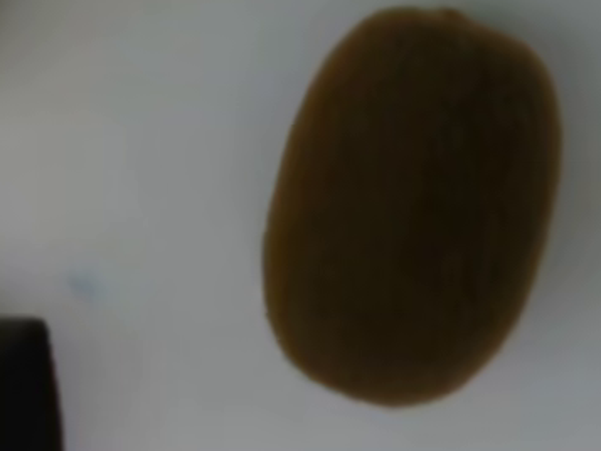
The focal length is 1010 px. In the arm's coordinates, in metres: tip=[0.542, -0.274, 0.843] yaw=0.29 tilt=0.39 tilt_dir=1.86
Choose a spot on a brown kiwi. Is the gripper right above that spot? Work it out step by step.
Brown kiwi: pixel (414, 194)
Going straight down, the gripper lands at: (435, 267)
Error right in the picture: about -0.003 m
Error up in the picture: about 0.014 m
Picture right, in the arm's axes = (cos(yaw), sin(yaw)) = (cos(0.29), sin(0.29)) = (0.958, 0.286)
Picture up, in the arm's axes = (-sin(yaw), cos(yaw)) = (-0.286, 0.958)
Move = error right * picture right + error up * picture up = -0.003 * (0.958, 0.286) + 0.014 * (-0.286, 0.958) = (-0.007, 0.013) m
Goal = tip + move = (0.542, -0.274) + (-0.007, 0.013) = (0.535, -0.261) m
Distance to move = sqrt((-0.007)^2 + 0.013^2) = 0.015 m
Lined up (within 0.02 m)? 0.015 < 0.02, so yes
